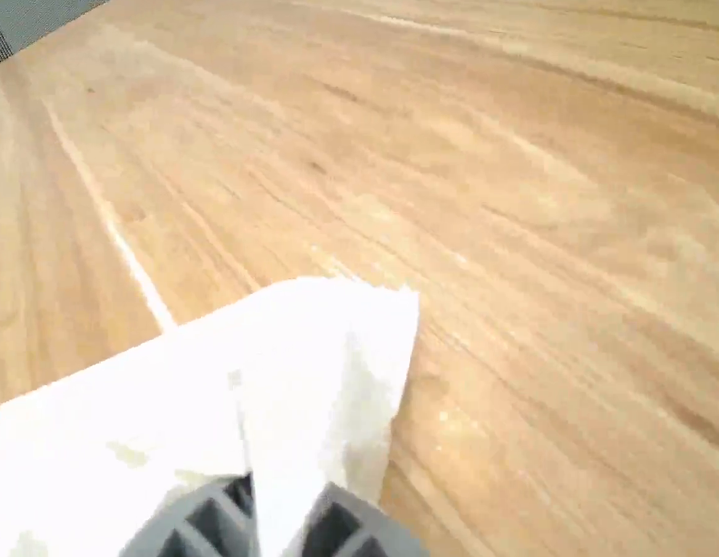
what depth is the point at <14, 144> at 35.1 cm
Is the point at <418, 67> located more distant from the camera compared to the point at <605, 236>? yes
Range to the point at <488, 467>? 11.0 cm
If I drew a straight line from the point at <488, 467> to the point at <418, 67>, how long would it be? 18.6 cm
Is the point at <636, 456> more than 7.7 cm from where the picture was taken? yes
Is the point at <702, 369> less than 20 cm away from where the picture was taken? yes
How far is the point at <666, 489> from where the picture was taken? 9.9 cm
